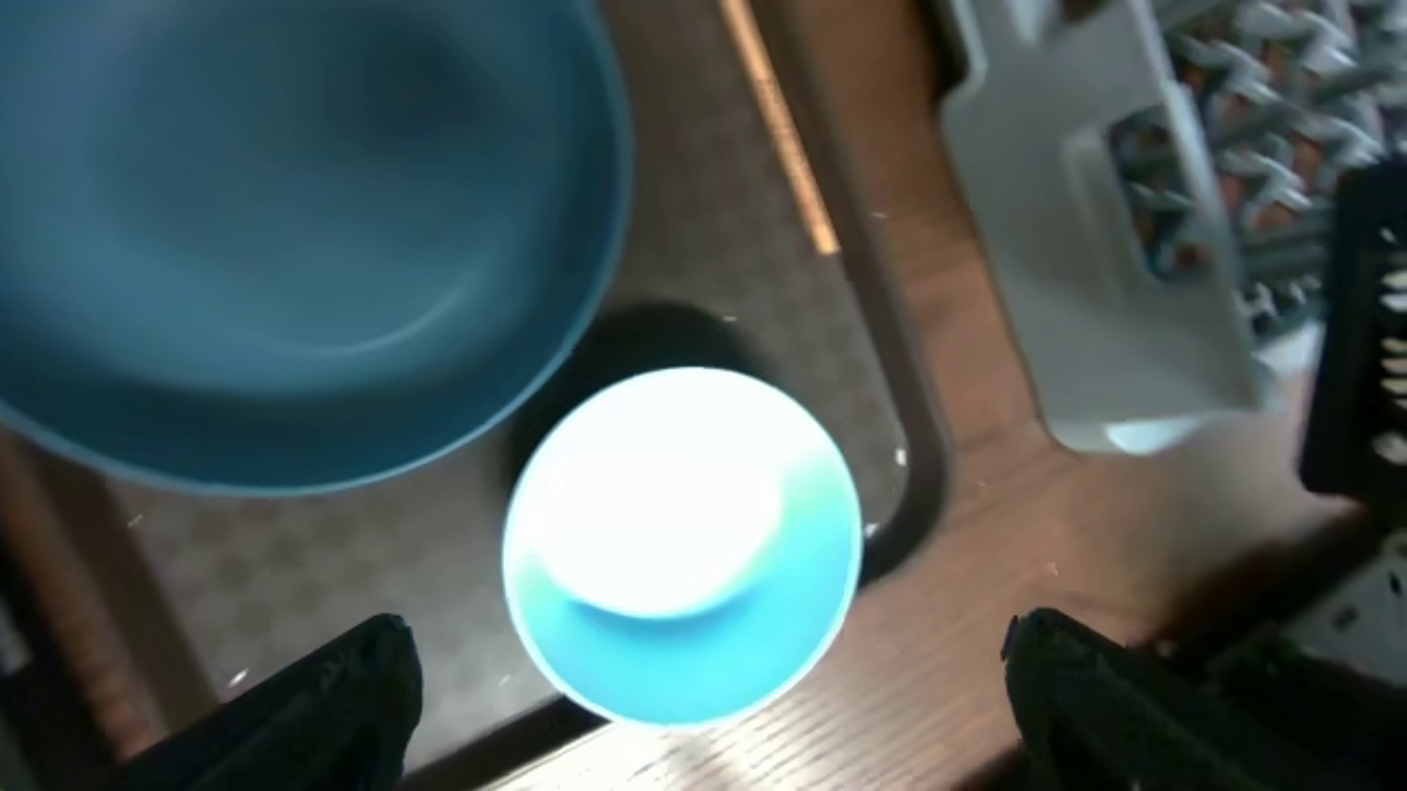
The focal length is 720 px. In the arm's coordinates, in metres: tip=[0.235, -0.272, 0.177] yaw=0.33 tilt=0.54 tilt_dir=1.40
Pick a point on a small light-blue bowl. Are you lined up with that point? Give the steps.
Small light-blue bowl: pixel (687, 671)
Going straight down, the gripper lands at: (574, 491)
Gap right in the picture ≈ 0.039 m
Gap up in the picture ≈ -0.065 m
Picture right, in the arm's axes = (cos(yaw), sin(yaw)) = (cos(0.33), sin(0.33)) = (0.946, 0.324)
Picture up, in the arm's axes = (-sin(yaw), cos(yaw)) = (-0.324, 0.946)
Move = gap right × picture right + gap up × picture up = 0.039 × (0.946, 0.324) + (-0.065) × (-0.324, 0.946) = (0.058, -0.049) m
Goal = tip + move = (0.235, -0.272) + (0.058, -0.049) = (0.293, -0.321) m
Distance to move = √(0.058² + (-0.049)²) = 0.076 m
Lined up (within 0.02 m)? 0.076 ≥ 0.02, so no
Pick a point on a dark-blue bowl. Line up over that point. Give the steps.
Dark-blue bowl: pixel (315, 176)
Going straight down, the gripper lands at: (574, 491)
Gap right in the picture ≈ -0.090 m
Gap up in the picture ≈ 0.109 m
Picture right, in the arm's axes = (cos(yaw), sin(yaw)) = (cos(0.33), sin(0.33)) = (0.946, 0.324)
Picture up, in the arm's axes = (-sin(yaw), cos(yaw)) = (-0.324, 0.946)
Move = gap right × picture right + gap up × picture up = -0.090 × (0.946, 0.324) + 0.109 × (-0.324, 0.946) = (-0.120, 0.074) m
Goal = tip + move = (0.235, -0.272) + (-0.120, 0.074) = (0.115, -0.198) m
Distance to move = √((-0.120)² + 0.074²) = 0.141 m
Lined up to begin with (within 0.02 m)? 0.141 ≥ 0.02, so no
